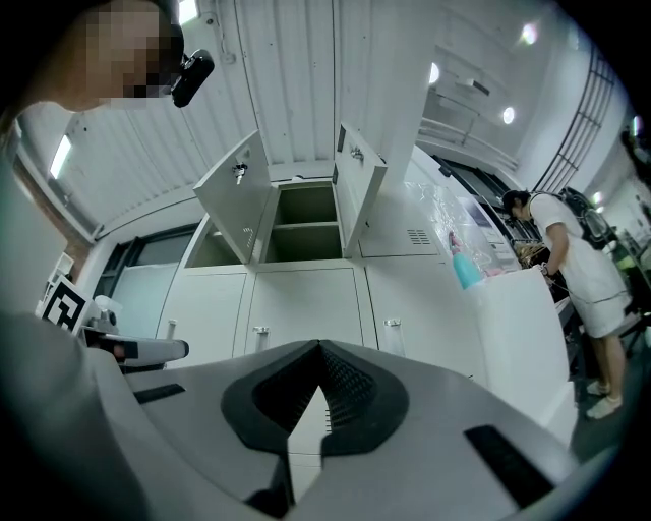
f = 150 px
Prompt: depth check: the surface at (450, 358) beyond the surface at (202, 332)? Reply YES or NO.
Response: NO

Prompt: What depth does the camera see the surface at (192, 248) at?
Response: The depth is 46.1 centimeters.

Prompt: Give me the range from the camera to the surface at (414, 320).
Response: Looks like 31.7 centimeters.

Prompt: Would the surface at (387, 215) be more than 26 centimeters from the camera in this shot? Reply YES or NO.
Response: YES

